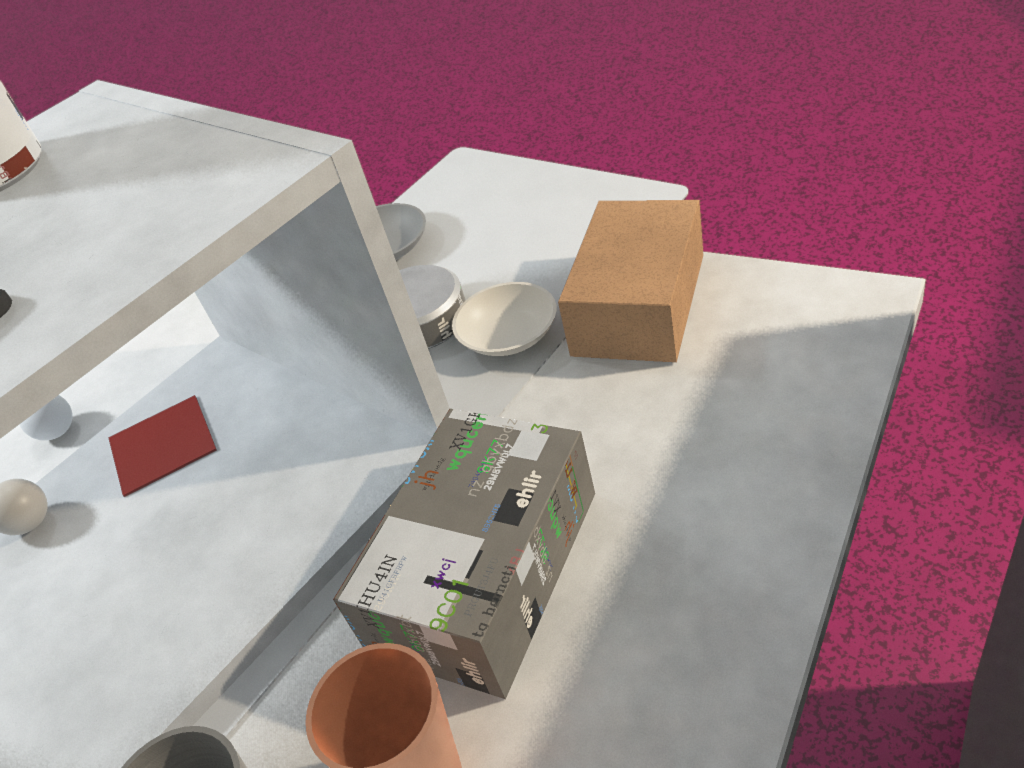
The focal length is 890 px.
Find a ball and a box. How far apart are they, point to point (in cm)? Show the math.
Ball: pixel (21, 506), depth ≈ 66.4 cm
Box: pixel (633, 280), depth ≈ 68.8 cm
Difference across the image ≈ 48.8 cm
Depth difference = 68.8 - 66.4 = 2.4 cm
Distance = sqrt(difference across the image^2 + depth difference^2) = sqrt(48.8^2 + 2.4^2) = 48.9 cm
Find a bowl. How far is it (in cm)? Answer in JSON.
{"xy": [504, 318], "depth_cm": 77.6}
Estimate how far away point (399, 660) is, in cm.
46.9
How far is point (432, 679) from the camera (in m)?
0.446
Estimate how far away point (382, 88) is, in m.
2.647
